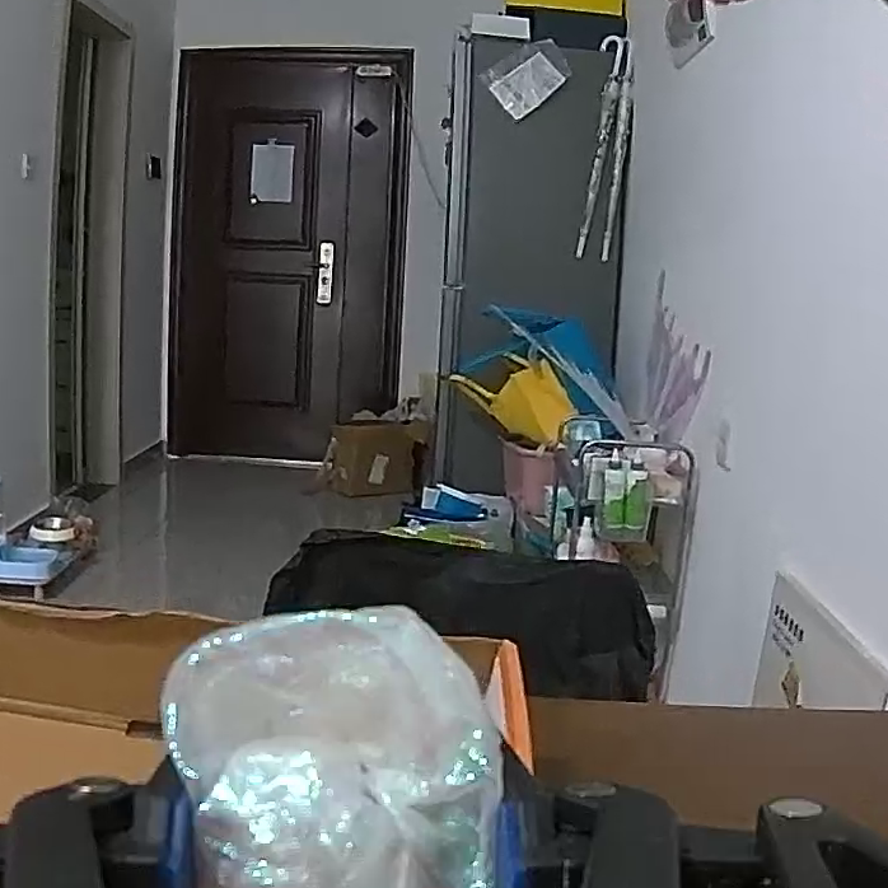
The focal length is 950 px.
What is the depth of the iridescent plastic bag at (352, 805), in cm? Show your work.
Real size ≈ 3.6 cm
Edges: (194, 804), (496, 806)
Size in the image = sqrt((496 - 194)^2 + (806 - 804)^2) = 302 px
Depth = focal length * real size / size in the image = 950 * 3.6 / 302 = 11.3 cm
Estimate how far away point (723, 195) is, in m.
1.764
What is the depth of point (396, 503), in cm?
410.2
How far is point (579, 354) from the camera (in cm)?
247.3
